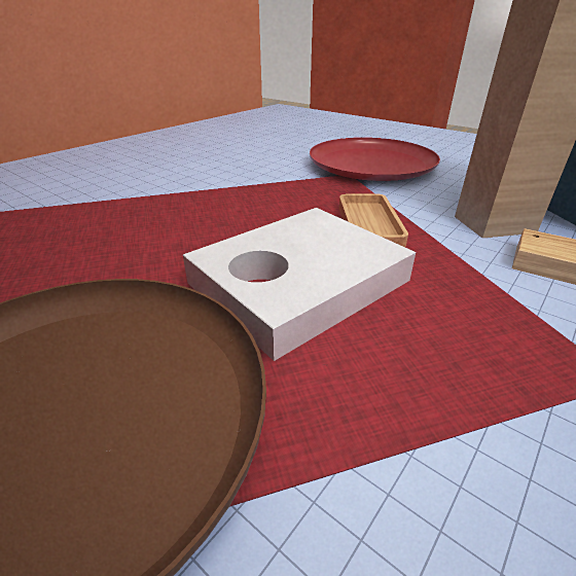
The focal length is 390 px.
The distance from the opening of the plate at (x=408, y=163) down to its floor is 1.1 cm.
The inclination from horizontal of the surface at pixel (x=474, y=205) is 90 deg.
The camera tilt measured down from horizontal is 35 deg.
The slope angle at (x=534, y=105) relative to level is 90 deg.
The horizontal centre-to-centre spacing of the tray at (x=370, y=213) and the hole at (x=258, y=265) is 13.8 cm.
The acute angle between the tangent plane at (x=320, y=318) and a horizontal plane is 90 deg.
